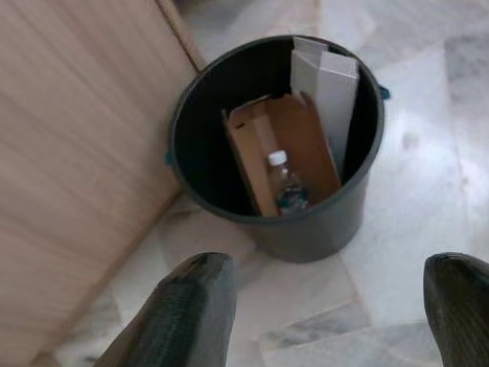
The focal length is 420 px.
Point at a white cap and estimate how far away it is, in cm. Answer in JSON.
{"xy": [278, 158], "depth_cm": 71.9}
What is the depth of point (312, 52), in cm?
59.3
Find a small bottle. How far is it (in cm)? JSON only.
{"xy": [289, 192], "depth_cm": 74.5}
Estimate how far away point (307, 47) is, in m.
0.60
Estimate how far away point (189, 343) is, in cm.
6.4
